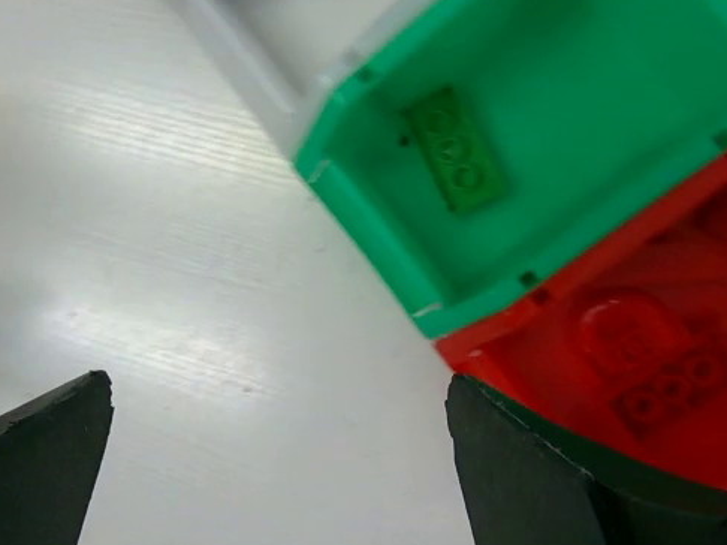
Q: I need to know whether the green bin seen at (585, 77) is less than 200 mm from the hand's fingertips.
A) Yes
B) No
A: B)
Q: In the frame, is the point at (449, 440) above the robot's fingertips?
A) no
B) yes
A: A)
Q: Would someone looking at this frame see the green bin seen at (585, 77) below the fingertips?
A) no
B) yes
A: A)
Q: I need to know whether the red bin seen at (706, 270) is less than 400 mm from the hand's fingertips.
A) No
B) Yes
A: B)
